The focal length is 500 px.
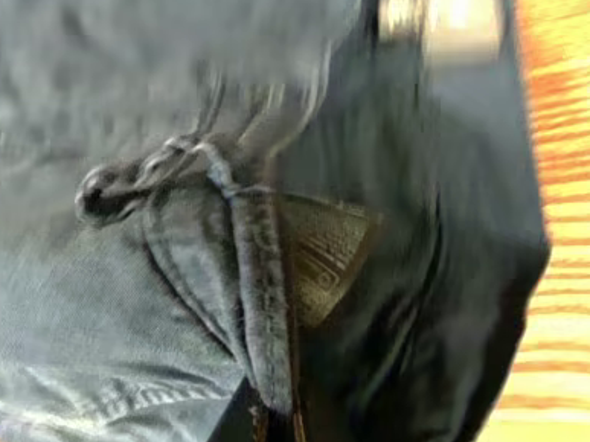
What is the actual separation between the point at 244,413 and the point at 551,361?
185 mm

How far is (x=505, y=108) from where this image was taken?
20.4 centimetres

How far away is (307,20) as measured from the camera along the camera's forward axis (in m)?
0.238

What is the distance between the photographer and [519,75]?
0.661ft

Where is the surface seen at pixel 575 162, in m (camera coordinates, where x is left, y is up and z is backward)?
(-0.113, 0.024, -0.199)

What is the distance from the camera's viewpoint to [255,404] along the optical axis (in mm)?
76

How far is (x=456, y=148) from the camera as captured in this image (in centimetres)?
20.7

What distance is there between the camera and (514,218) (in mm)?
205

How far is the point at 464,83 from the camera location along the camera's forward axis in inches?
8.14

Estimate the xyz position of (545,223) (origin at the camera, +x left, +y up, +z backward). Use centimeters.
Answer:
(-10.4, -0.1, -20.6)

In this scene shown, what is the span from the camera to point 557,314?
0.209 metres

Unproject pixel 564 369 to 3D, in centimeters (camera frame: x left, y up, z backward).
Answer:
(-11.4, -6.3, -21.1)

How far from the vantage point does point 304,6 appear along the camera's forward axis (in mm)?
237
